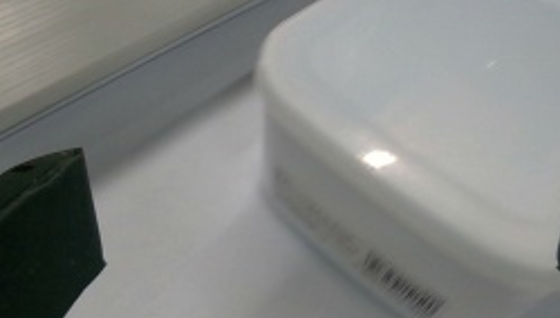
The distance from the camera to the spot at (x=222, y=79) is 231 mm.
The z-distance from the camera to the spot at (x=153, y=283) is 164 mm.
Comparing the spot at (x=301, y=290) and the spot at (x=173, y=66), the more distant object is the spot at (x=173, y=66).
From the spot at (x=415, y=312) to the spot at (x=169, y=110) it is 131 mm.
The photo places the spot at (x=169, y=110) at a depth of 215 mm.
The camera is separated from the spot at (x=3, y=68) by 202 mm.
Measured from the camera, the spot at (x=415, y=312) is 158 mm away.
From the spot at (x=222, y=79) to the spot at (x=153, y=283) it is 105 mm.
